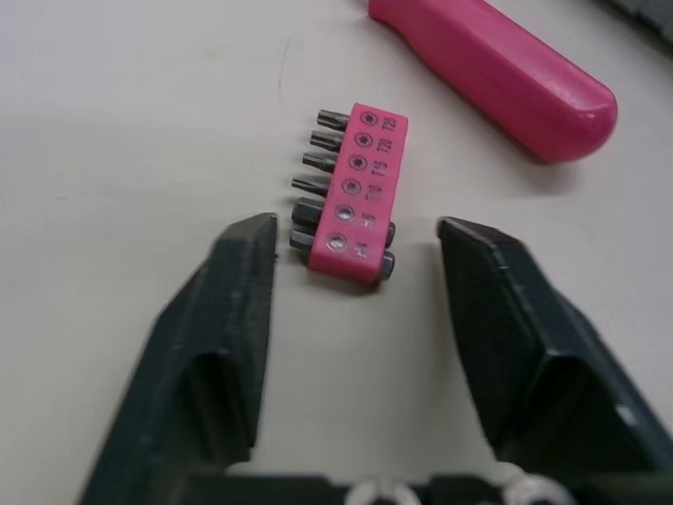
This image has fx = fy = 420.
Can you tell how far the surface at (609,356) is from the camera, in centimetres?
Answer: 6.1 centimeters.
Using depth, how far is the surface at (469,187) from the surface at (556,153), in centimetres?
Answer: 2.7 centimeters.
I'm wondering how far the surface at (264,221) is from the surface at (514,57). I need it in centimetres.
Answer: 8.3 centimeters.
